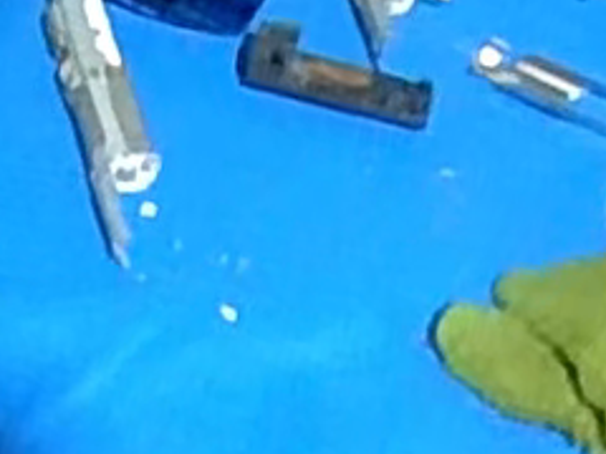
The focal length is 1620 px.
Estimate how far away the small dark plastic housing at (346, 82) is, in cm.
50.5
